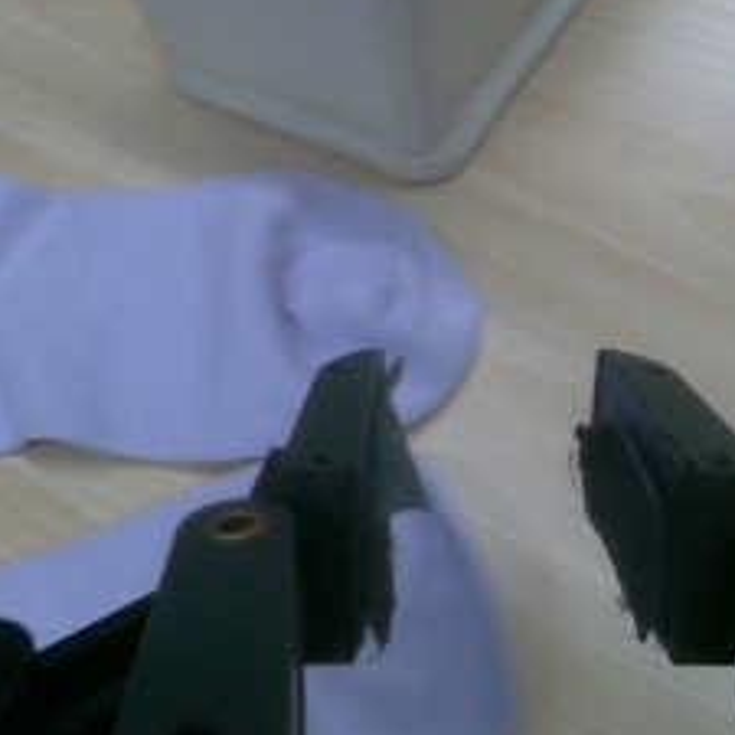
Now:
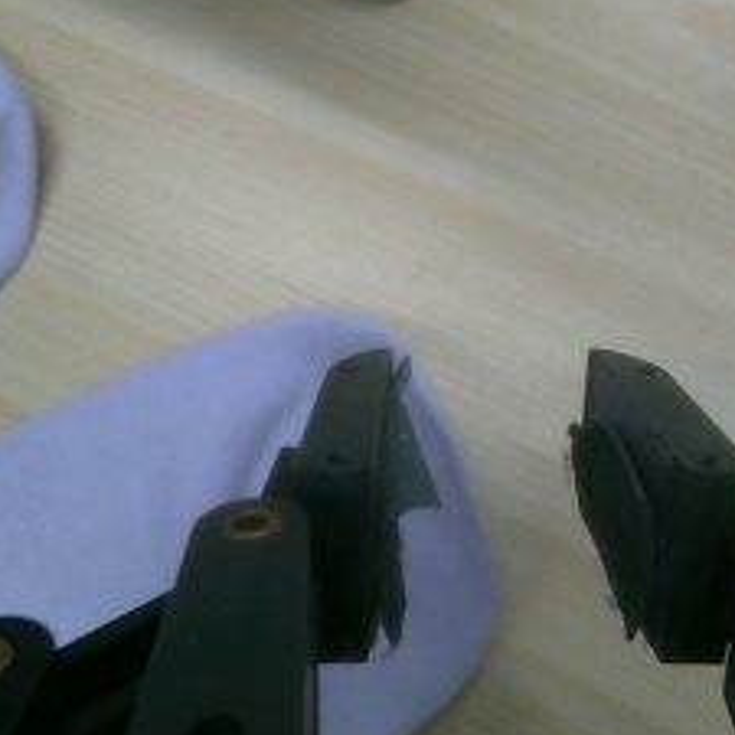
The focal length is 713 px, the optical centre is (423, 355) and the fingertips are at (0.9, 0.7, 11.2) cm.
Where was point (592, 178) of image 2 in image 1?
[603, 335]
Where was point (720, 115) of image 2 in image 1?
[713, 285]
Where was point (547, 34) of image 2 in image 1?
[564, 214]
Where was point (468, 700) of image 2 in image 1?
out of view
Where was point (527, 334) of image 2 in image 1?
[543, 469]
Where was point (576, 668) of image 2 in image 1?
out of view
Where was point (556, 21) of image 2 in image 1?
[572, 204]
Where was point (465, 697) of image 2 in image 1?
out of view
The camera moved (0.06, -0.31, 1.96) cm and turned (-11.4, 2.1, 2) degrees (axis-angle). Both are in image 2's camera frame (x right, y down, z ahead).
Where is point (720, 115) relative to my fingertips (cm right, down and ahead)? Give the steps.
In image 1: (713, 285)
Lens distortion: small
Without the rotation = (713, 285) rotated by (11.4, -2.1, -2) degrees = (689, 129)
Parallax in x = 689 - 720 = -31 px
Pixels from centre = 689 - 423 = 266 px
Depth = (focal length × move right - pixels from centre × move ahead) / parallax = (713 × 0.06 - 266 × 1.96) / (-31) = (42.78 - 521.36) / (-31) = -478.58 / (-31) = 15.4 cm
Right of the camera = (x - centre x) × depth / focal length = (720 - 423) × 15.4 / 713 = 6.4 cm
Down from the camera = (y - centre y) × depth / focal length = (115 - 355) × 15.4 / 713 = -5.2 cm
From the fingertips = (right, down, depth) - fingertips = (6.4, -5.2, 15.4) - (0.9, 0.7, 11.2) = (5.5, -5.9, 4.2) cm
Would closing now pinch that exact spot? no
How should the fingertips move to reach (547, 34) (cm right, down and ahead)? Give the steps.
In image 1: (564, 214)
Lens distortion: small, but the shift is too small to rely on once the turn is undone
Depth by eye ≈ 16.0 cm
Right of the camera = (x - centre x) × depth / focal length = (547 - 423) × 16.0 / 713 = 2.8 cm
Down from the camera = (y - centre y) × depth / focal length = (34 - 355) × 16.0 / 713 = -7.2 cm
From the fingertips = (right, down, depth) - fingertips = (2.8, -7.2, 16.0) - (0.9, 0.7, 11.2) = (1.9, -7.9, 4.8) cm
Would closing now pinch that exact spot? no
